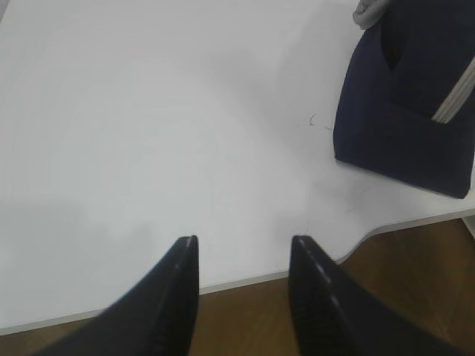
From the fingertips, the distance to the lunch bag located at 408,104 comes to 10.1 inches.
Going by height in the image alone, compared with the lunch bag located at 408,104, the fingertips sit lower.
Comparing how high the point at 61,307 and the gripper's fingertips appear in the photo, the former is lower.
